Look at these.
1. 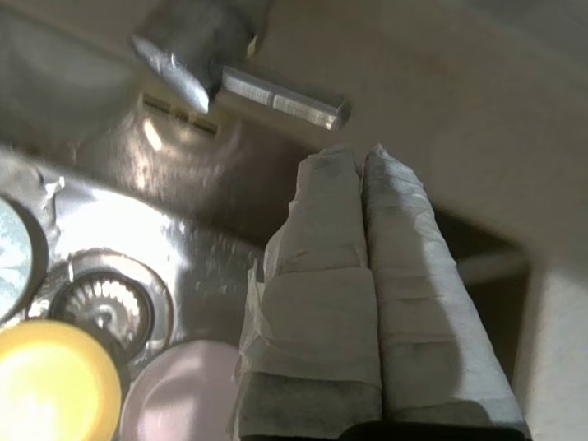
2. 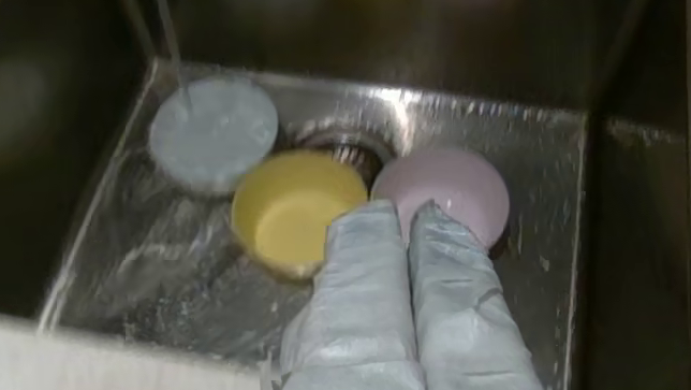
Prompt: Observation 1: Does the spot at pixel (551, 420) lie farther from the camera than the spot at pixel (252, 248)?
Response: Nope

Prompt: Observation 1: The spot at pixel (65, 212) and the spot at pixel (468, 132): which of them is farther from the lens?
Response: The spot at pixel (65, 212)

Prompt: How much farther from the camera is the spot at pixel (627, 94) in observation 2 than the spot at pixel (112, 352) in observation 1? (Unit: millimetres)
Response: 106 mm

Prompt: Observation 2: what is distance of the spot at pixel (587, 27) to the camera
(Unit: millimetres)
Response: 594 mm

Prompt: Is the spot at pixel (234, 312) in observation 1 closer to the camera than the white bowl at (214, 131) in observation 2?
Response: Yep

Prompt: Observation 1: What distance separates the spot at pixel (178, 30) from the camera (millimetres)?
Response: 228 mm

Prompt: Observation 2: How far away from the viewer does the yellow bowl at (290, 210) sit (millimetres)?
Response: 595 mm

